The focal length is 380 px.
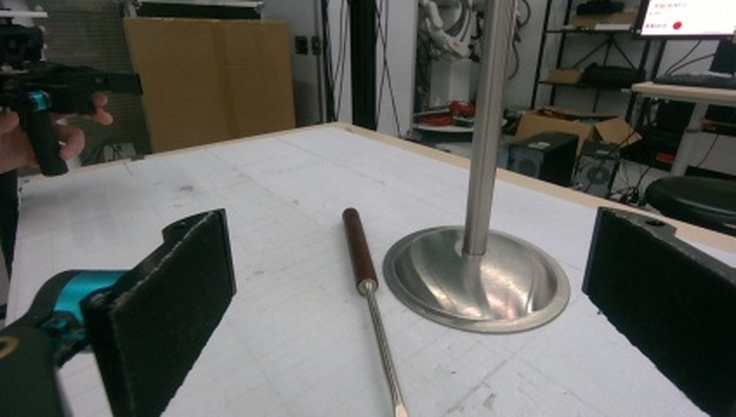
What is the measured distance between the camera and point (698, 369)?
2.44 inches

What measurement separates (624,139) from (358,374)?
2.808m

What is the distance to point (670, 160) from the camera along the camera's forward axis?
2419 mm

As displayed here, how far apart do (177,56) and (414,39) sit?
141.7 cm

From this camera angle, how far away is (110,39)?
2.144 meters

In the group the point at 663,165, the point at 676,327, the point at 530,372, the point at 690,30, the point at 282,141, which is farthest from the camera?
the point at 663,165

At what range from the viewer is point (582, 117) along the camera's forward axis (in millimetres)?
2595

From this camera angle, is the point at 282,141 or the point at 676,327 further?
the point at 282,141

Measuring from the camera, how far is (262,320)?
258mm

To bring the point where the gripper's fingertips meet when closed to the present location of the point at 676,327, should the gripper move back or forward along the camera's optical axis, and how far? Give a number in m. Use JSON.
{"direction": "back", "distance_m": 0.047}

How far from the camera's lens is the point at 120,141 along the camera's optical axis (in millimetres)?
2311

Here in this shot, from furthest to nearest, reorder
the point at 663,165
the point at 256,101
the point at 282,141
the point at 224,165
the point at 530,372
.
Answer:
the point at 663,165 → the point at 256,101 → the point at 282,141 → the point at 224,165 → the point at 530,372

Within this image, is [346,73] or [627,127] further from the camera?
[627,127]

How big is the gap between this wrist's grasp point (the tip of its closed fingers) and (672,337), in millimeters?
67

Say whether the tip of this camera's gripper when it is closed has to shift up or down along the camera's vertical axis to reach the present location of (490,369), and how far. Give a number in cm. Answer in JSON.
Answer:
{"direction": "down", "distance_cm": 8.6}

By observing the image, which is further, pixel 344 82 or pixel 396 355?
pixel 344 82

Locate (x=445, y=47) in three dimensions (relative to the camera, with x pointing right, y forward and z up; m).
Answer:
(0.602, 2.923, 1.244)

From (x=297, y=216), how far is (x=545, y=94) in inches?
134.26

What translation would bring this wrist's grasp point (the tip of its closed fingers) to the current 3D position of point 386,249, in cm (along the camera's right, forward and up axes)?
(0.8, 22.6, -3.0)

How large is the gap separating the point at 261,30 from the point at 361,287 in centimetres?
197.7

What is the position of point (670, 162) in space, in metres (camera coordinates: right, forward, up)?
(1.962, 2.422, 0.294)

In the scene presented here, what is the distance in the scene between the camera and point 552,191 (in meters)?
0.457

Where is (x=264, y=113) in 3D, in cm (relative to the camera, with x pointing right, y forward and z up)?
(-56.9, 208.2, 52.0)

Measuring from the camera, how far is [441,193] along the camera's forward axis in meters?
0.451

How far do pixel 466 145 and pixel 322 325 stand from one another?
281.2 centimetres

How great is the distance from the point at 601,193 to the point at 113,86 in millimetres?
1796

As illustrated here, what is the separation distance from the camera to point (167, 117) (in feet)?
6.107
